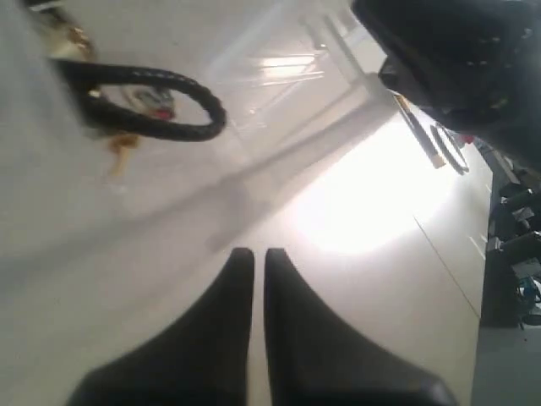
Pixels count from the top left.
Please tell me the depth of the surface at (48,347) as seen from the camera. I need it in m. Around 0.243 meters.
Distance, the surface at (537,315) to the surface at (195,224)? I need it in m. Around 1.172 meters.
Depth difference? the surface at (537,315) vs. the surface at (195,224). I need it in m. Around 0.789 meters.
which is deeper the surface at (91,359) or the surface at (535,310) The surface at (535,310).
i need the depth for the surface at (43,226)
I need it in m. Around 0.275 meters.
